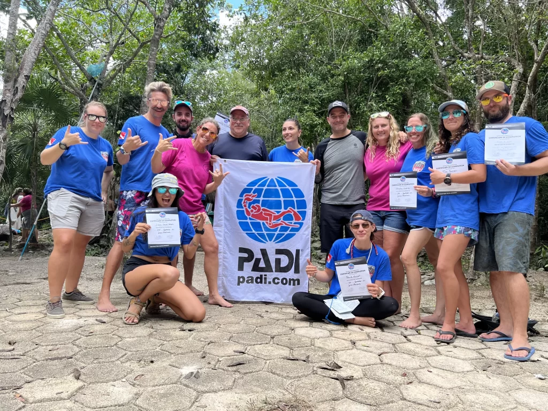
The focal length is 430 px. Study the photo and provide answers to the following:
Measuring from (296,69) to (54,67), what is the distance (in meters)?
6.51

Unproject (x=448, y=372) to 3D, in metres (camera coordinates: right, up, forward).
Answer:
(1.10, -1.06, 2.73)

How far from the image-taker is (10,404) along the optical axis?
2.10 m

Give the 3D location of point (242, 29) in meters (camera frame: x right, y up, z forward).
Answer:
(-0.95, 5.34, 13.05)

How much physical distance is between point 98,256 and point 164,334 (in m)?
6.21

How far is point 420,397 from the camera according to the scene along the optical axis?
2.31 m

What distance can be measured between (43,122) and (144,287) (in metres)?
8.26

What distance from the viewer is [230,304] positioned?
174 inches

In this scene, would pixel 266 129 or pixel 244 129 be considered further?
pixel 266 129

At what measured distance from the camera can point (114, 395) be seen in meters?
2.23

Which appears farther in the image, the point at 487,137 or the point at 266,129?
the point at 266,129

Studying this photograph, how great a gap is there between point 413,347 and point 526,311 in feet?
2.84

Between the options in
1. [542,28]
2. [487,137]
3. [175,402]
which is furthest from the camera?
[542,28]

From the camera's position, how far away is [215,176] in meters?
4.38

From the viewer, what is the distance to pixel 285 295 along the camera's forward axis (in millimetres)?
4688

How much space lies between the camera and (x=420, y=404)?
7.30 feet

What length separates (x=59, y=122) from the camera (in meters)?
9.69

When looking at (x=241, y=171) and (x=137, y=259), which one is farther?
(x=241, y=171)

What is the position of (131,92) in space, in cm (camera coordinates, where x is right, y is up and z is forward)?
(-440, 349, 1332)

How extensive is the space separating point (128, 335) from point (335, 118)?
286 cm

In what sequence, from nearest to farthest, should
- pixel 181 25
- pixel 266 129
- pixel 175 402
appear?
1. pixel 175 402
2. pixel 181 25
3. pixel 266 129

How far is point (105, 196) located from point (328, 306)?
8.11ft

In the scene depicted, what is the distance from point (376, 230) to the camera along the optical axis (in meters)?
4.24
